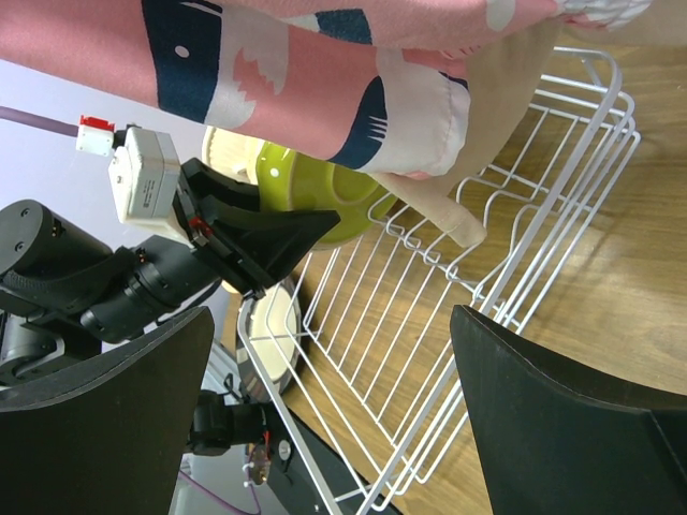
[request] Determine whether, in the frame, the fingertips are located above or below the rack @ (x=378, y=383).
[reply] Above
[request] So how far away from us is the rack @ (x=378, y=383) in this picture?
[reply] 0.502 metres
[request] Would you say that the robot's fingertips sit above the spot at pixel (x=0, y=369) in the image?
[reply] Yes
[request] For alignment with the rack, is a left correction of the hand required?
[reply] No
